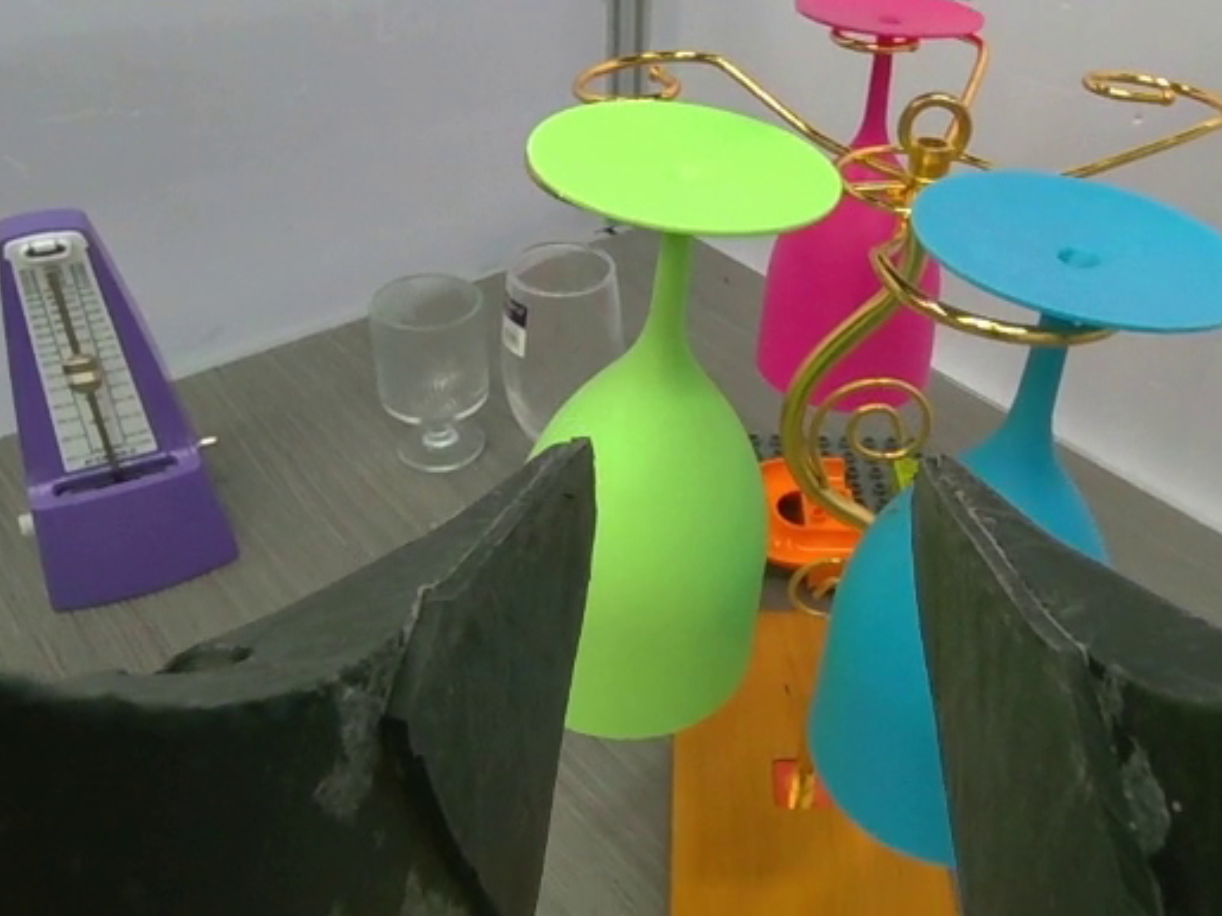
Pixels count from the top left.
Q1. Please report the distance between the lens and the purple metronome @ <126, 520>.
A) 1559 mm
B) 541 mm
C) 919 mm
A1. B)

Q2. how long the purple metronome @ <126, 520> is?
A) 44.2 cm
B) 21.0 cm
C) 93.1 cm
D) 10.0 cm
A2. B)

